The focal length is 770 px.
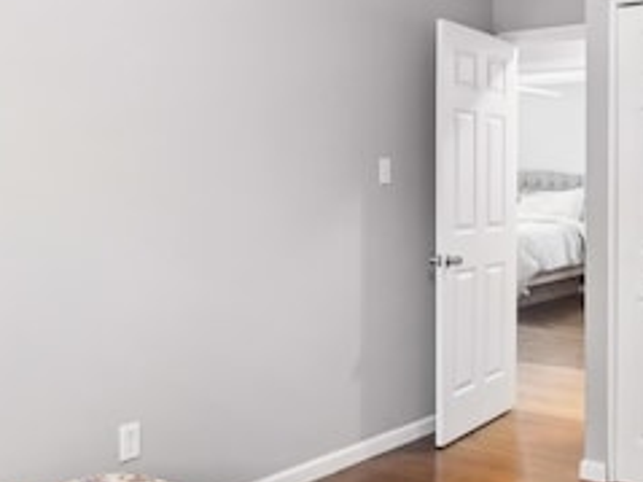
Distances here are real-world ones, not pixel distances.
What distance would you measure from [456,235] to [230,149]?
4.28 feet

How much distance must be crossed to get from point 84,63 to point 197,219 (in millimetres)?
693

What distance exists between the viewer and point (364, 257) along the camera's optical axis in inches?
148

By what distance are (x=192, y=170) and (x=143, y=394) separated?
827 millimetres

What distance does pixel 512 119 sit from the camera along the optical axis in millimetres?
4272

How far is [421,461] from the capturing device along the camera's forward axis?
3725 mm

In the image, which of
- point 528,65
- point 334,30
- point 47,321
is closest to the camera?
point 47,321

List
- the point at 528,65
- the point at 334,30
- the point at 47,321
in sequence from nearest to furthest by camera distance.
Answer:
the point at 47,321 < the point at 334,30 < the point at 528,65

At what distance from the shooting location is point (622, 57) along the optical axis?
3121mm

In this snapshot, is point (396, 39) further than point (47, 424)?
Yes

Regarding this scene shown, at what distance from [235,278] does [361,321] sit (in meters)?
0.79

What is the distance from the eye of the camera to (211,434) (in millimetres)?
3208

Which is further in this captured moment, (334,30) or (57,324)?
(334,30)

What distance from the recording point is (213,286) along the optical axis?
10.4ft

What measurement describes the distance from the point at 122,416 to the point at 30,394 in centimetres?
34

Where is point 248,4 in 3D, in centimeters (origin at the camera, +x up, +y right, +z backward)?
(97, -27, -321)

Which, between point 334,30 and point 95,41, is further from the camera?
point 334,30

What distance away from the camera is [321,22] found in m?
3.49

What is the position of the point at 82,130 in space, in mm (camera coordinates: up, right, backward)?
(380, -765, -2782)

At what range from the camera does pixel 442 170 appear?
12.5 ft

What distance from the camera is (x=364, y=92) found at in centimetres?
370

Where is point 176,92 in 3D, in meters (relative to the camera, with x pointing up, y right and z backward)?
(0.56, -0.51, -3.01)

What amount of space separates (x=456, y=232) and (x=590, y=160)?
0.89 meters
